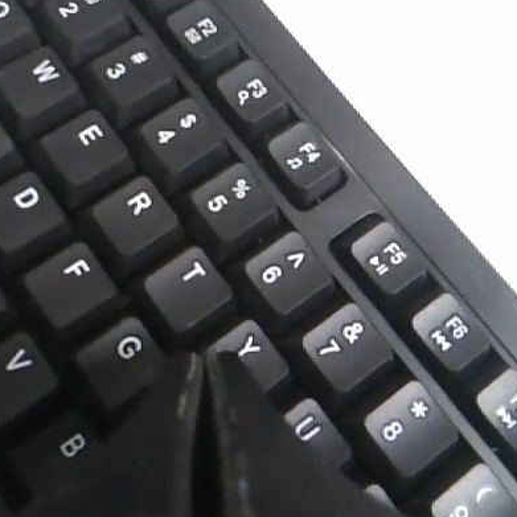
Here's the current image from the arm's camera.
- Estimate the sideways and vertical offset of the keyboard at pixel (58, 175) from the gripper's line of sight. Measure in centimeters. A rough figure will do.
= 3 left / 4 up
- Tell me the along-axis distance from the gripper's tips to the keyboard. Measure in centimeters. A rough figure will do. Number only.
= 3
